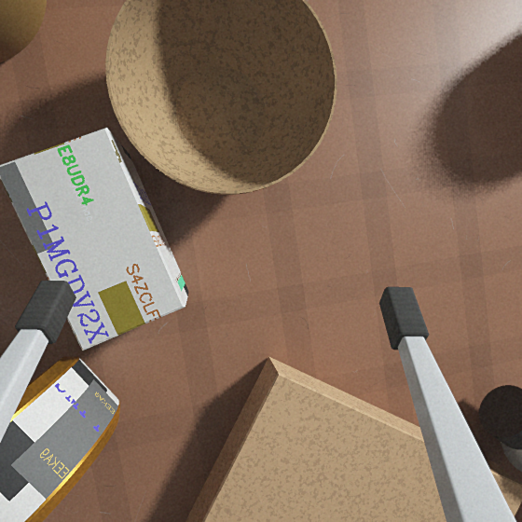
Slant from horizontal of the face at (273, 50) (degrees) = 54
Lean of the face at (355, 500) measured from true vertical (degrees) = 90
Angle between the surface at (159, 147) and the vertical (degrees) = 34
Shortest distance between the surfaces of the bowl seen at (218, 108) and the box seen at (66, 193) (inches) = 0.2
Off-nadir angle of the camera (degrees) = 10
